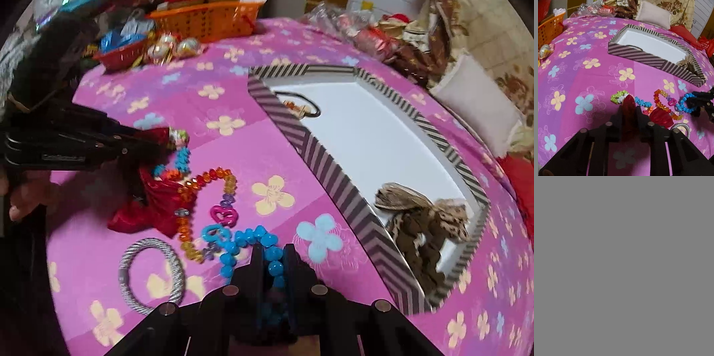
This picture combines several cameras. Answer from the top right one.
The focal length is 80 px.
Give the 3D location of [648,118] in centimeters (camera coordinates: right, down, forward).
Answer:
(2.5, 3.5, 8.8)

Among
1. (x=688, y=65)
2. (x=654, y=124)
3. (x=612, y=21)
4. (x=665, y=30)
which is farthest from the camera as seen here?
(x=665, y=30)

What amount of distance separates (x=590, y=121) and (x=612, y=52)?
0.556ft

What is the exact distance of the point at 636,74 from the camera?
186mm

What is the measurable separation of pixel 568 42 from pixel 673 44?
45.4 centimetres

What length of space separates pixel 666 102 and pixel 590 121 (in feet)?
0.50

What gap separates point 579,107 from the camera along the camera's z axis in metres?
0.13

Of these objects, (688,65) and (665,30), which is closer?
(688,65)

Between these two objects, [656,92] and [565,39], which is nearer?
[656,92]

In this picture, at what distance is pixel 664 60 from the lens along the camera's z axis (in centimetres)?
18.0

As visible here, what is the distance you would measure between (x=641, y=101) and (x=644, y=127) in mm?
78

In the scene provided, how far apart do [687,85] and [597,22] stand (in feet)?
1.91

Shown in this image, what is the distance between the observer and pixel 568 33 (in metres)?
0.27

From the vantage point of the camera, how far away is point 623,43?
24.7cm

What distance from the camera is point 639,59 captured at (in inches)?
7.96

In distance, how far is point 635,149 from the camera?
4.13 inches

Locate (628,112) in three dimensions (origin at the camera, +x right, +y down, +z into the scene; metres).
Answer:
(0.003, 0.033, 0.110)

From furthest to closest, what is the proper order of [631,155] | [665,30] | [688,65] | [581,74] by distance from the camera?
[665,30], [688,65], [581,74], [631,155]

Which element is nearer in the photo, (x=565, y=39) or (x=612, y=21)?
(x=565, y=39)

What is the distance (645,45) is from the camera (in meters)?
0.27

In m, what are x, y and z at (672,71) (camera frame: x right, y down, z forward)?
(0.126, -0.046, 0.199)

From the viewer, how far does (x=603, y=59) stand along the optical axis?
0.20 m

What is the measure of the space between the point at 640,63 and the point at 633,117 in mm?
150
